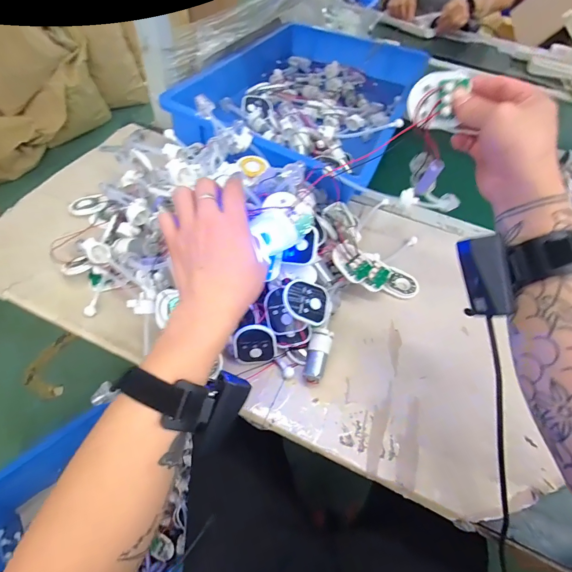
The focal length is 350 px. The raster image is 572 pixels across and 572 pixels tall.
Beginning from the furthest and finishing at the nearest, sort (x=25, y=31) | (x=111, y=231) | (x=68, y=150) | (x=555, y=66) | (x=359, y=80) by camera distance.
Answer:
(x=68, y=150)
(x=25, y=31)
(x=555, y=66)
(x=359, y=80)
(x=111, y=231)

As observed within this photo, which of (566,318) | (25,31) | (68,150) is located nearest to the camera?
(566,318)

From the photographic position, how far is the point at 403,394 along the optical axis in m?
0.427

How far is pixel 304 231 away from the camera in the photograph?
40.7cm

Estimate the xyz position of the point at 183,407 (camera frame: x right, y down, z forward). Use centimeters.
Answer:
(-7.6, 9.1, 26.3)

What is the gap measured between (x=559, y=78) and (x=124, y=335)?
1480mm

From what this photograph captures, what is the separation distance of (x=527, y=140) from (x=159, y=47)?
0.577m

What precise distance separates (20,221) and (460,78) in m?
0.652

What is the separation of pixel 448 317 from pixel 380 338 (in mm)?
103

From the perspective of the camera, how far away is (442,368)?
447 mm

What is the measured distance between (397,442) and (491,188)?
281 millimetres

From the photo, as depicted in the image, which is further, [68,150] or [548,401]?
[68,150]

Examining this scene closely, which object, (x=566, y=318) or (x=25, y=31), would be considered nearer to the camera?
(x=566, y=318)

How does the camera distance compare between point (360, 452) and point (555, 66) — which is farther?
point (555, 66)

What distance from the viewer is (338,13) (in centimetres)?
146.9

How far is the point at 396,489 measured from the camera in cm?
36.8

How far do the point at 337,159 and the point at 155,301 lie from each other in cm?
41.5

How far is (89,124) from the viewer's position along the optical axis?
7.053 feet

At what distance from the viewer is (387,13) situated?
1304 mm

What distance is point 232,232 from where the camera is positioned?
304 millimetres

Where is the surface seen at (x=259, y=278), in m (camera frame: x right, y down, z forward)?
(-0.024, -0.007, 0.323)

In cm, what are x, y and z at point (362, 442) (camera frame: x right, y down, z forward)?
(8.5, 17.4, 39.2)

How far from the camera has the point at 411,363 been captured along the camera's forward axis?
1.483 feet
